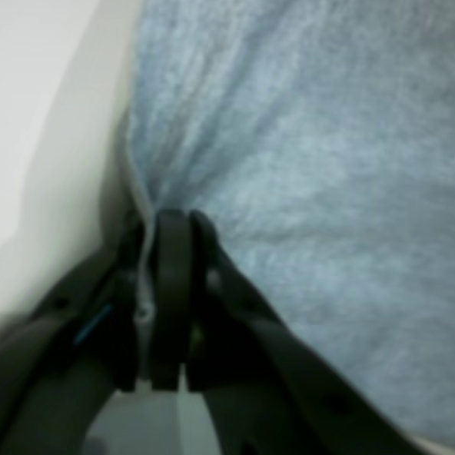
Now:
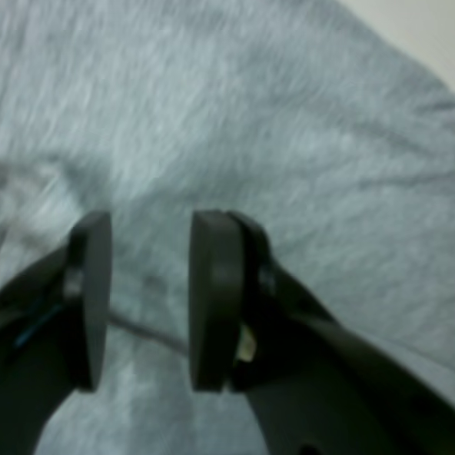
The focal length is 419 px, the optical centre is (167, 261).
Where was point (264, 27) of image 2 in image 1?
out of view
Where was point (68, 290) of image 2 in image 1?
on the gripper
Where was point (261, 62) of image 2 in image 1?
out of view
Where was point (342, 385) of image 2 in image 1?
on the gripper
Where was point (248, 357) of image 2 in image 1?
on the gripper
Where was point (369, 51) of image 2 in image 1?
out of view
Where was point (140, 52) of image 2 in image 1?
out of view
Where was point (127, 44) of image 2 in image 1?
out of view
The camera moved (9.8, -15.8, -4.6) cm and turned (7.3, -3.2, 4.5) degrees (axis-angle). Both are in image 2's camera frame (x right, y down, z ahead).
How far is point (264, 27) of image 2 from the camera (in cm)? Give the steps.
Same point in image 1: out of view, so can't triangulate
Depth by eye ≈ 23.6 cm
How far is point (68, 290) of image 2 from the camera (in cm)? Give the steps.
Same point in image 1: it moves with the camera, so can't triangulate
Depth by eye ≈ 8.7 cm
